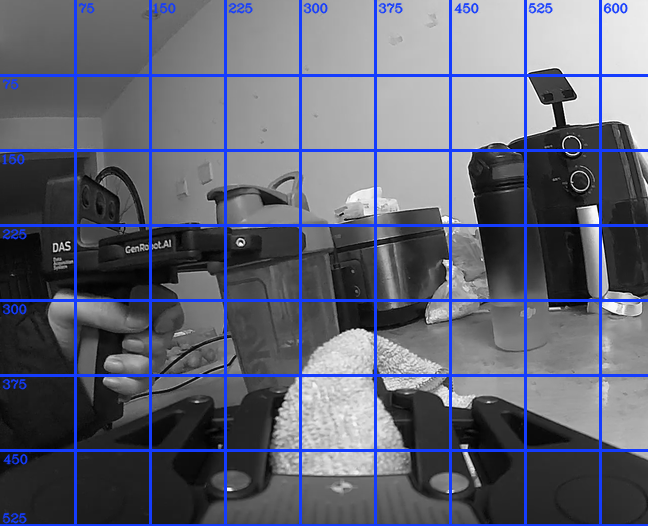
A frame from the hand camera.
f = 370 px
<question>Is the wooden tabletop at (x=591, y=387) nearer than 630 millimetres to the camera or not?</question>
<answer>yes</answer>
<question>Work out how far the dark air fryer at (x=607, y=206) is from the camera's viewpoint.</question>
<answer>about 453 millimetres</answer>
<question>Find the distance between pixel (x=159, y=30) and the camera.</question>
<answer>about 1718 millimetres</answer>
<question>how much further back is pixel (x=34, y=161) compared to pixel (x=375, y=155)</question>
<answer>about 990 millimetres</answer>
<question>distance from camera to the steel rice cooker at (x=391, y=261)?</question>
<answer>about 640 millimetres</answer>
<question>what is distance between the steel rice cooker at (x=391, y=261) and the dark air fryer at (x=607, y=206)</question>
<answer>about 382 millimetres</answer>
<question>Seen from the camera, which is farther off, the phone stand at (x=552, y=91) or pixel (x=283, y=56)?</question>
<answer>pixel (x=283, y=56)</answer>
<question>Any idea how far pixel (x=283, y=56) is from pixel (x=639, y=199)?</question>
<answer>about 1356 millimetres</answer>
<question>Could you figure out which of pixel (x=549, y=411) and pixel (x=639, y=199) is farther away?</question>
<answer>pixel (x=639, y=199)</answer>
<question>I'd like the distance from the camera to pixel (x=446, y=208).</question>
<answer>about 1064 millimetres</answer>
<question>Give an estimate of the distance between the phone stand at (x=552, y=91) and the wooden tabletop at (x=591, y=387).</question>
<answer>about 496 millimetres</answer>
